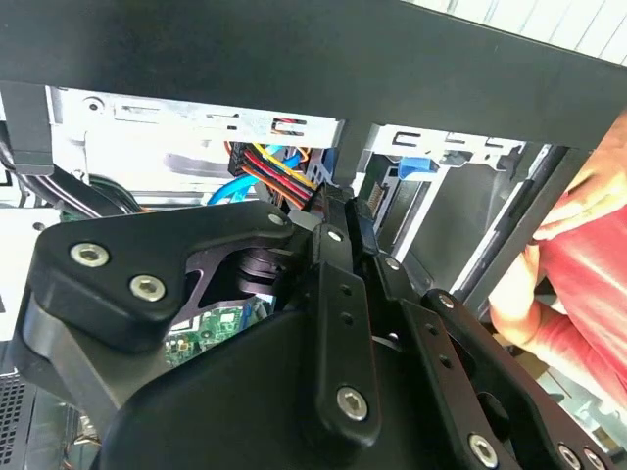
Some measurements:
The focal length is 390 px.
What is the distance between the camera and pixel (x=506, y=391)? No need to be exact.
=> Depth: 4 inches.
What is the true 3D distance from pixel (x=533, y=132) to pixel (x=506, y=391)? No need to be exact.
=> Roughly 4 inches.
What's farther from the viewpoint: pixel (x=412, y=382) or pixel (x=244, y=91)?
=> Pixel (x=244, y=91).
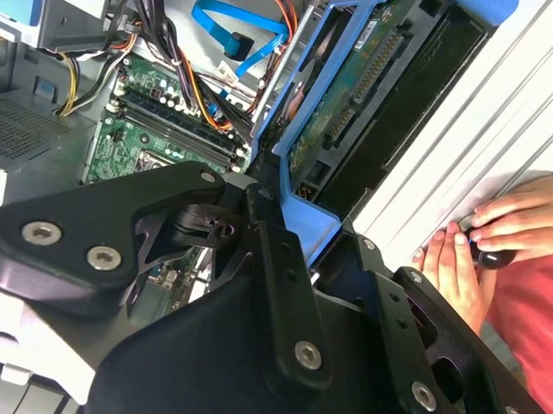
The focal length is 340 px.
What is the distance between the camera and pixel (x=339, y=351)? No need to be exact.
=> Depth: 3 inches.
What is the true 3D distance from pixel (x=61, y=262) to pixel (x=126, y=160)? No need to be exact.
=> Roughly 15 inches.
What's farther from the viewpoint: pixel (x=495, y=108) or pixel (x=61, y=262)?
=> Pixel (x=495, y=108).
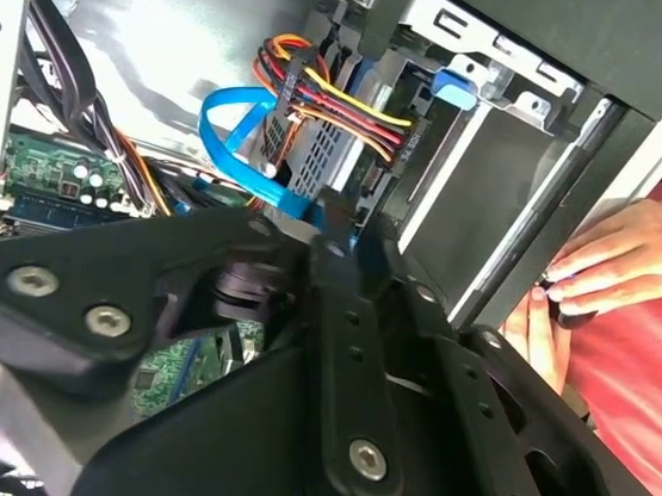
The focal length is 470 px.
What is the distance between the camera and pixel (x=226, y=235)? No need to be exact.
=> Depth: 4 inches.
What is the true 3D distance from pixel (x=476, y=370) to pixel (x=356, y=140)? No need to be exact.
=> Roughly 5 inches.
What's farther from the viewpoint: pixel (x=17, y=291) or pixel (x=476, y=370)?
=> Pixel (x=476, y=370).
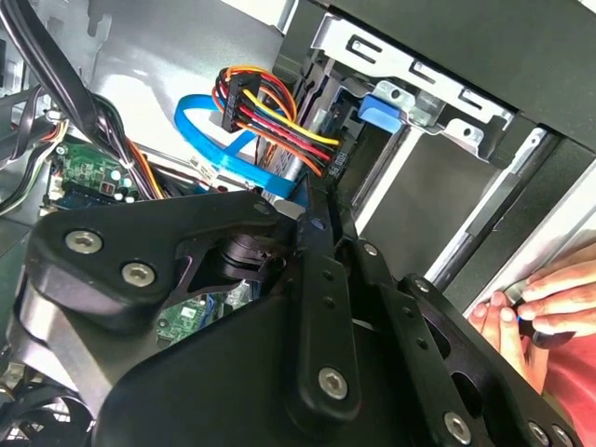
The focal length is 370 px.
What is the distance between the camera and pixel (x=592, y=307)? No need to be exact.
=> Depth: 14 inches.
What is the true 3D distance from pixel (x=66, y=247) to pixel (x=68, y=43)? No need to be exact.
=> Roughly 8 inches.
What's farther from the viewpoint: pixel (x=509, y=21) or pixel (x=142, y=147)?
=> Pixel (x=142, y=147).
